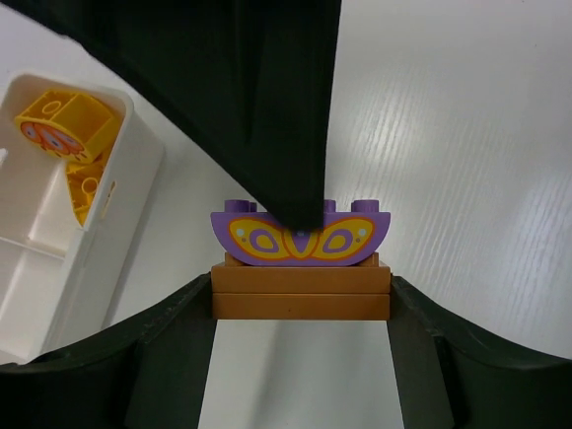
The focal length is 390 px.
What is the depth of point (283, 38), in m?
0.10
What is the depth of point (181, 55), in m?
0.10
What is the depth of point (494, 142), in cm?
28.0
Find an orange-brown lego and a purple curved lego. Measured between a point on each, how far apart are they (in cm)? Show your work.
Orange-brown lego: at (229, 306), depth ~ 13.6 cm
Purple curved lego: at (367, 209), depth ~ 13.8 cm
Offset in the image plane ~ 6.0 cm
Depth offset = 13.8 - 13.6 = 0.2 cm
Straight-line distance = sqrt(offset in the image plane**2 + depth offset**2) = sqrt(6.0**2 + 0.2**2) = 6.0 cm
